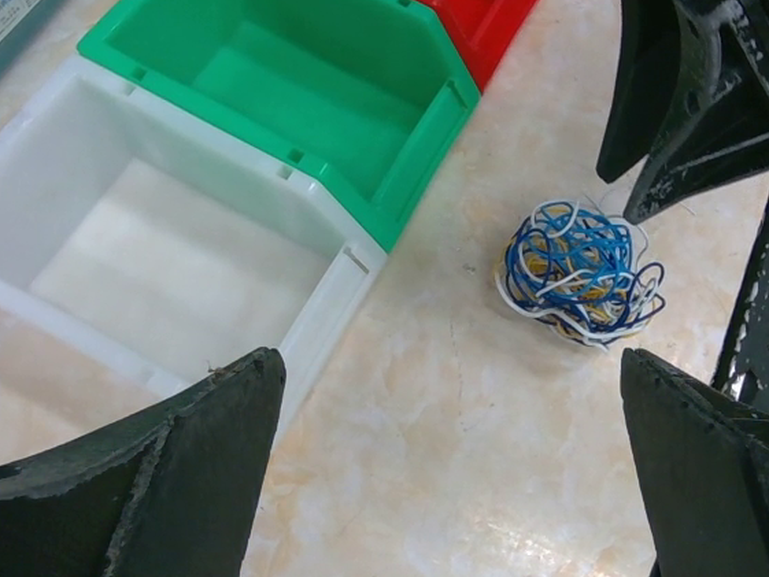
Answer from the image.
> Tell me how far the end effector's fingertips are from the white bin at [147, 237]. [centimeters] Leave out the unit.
26.8
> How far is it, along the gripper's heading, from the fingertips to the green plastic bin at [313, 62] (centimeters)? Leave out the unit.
28.6
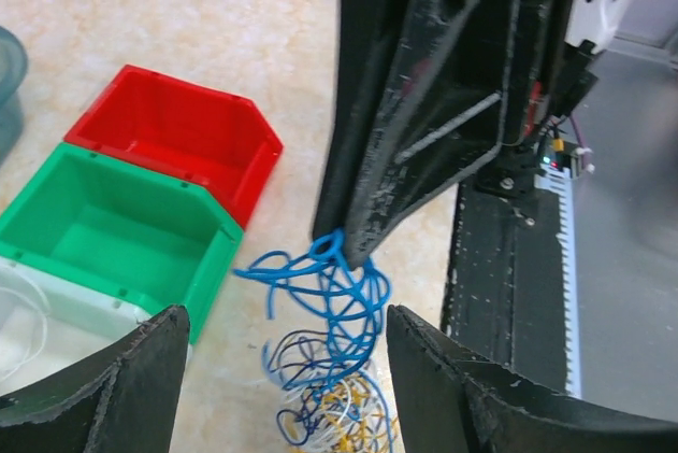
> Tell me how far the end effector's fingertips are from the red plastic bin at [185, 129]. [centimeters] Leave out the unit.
41.2
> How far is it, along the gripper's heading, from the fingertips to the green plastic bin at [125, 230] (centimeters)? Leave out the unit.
23.9
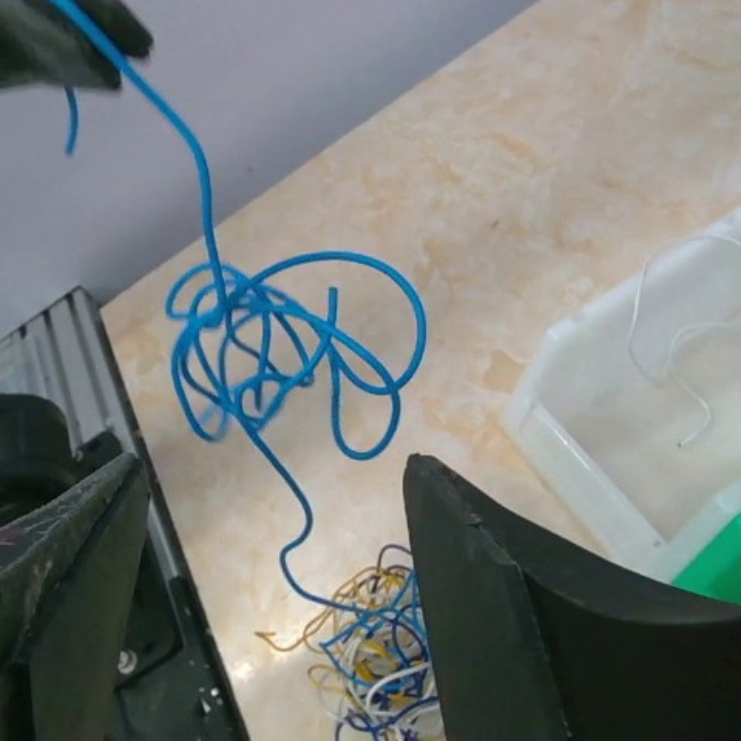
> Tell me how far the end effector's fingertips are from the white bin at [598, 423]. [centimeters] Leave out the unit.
28.7
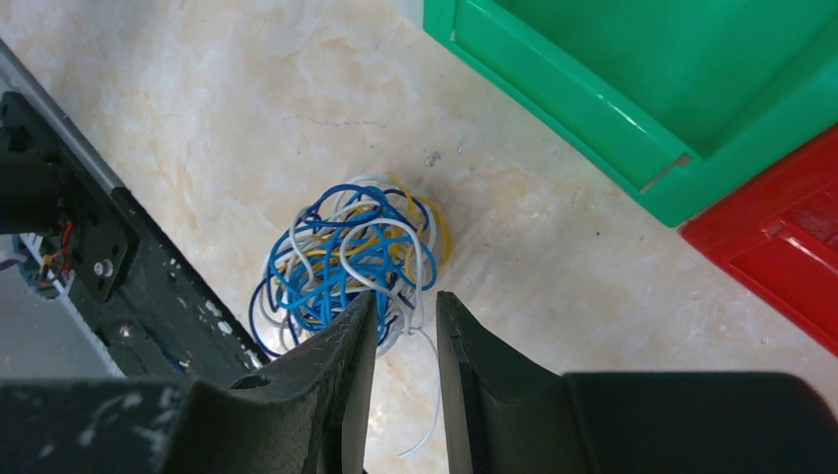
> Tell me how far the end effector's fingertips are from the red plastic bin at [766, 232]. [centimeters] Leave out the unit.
10.6
